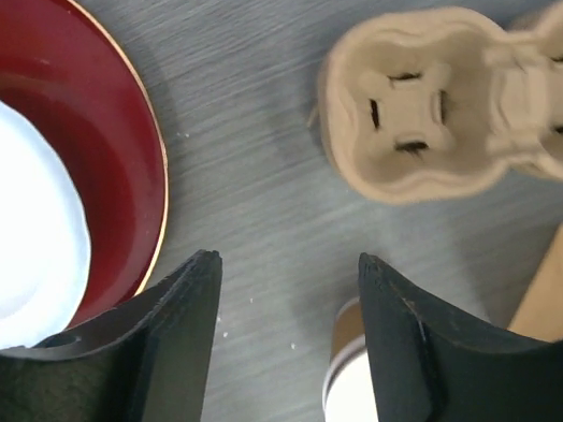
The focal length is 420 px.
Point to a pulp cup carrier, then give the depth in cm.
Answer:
(468, 111), 25.0 cm

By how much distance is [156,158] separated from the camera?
30.2cm

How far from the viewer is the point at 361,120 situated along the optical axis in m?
0.258

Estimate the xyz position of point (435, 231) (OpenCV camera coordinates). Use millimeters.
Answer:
(119, 16, 320)

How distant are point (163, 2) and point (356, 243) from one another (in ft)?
0.736

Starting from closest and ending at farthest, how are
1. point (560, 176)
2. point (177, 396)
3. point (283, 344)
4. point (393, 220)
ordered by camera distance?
point (177, 396), point (560, 176), point (393, 220), point (283, 344)

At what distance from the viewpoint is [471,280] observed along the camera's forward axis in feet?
1.070

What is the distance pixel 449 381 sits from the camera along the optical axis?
0.063 m

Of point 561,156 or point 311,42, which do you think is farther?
point 311,42

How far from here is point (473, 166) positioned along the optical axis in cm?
24.5

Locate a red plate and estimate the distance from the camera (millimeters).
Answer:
[114, 154], 313 millimeters

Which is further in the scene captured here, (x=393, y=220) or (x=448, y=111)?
(x=393, y=220)

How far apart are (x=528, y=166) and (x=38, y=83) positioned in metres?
0.337

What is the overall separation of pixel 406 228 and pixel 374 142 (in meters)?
0.082

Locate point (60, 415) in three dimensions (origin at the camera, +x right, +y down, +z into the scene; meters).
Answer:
(-0.028, 0.026, 0.055)

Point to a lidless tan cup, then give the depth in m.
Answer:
(356,406), 0.237 m

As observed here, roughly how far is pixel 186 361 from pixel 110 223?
24.5 centimetres

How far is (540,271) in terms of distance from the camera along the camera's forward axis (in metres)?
0.318

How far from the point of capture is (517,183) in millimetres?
310

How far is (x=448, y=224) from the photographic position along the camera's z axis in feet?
1.046
